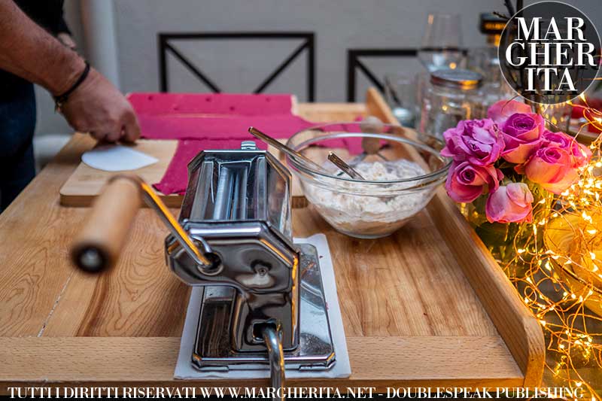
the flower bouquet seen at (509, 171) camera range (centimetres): 117.4
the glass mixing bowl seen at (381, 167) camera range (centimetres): 133.6
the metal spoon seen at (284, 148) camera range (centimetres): 124.0
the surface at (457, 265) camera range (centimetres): 121.7
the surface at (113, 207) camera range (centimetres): 81.2
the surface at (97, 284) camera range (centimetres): 115.5
